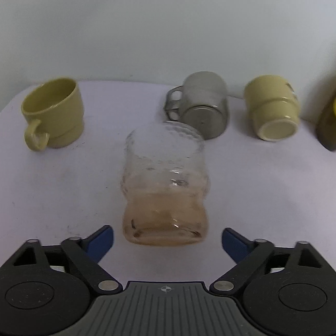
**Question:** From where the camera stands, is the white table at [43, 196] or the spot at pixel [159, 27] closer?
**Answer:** The nearer one is the white table at [43, 196].

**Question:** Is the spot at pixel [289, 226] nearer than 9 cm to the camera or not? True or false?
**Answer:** False

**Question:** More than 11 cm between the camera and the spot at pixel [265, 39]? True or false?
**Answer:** True

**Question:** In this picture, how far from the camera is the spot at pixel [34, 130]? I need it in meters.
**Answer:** Its depth is about 0.194 m.

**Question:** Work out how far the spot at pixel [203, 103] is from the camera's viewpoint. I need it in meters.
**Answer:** It's roughly 0.251 m from the lens.

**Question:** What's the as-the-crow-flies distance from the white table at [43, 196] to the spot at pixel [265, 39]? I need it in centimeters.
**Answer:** 42.9 cm or so.

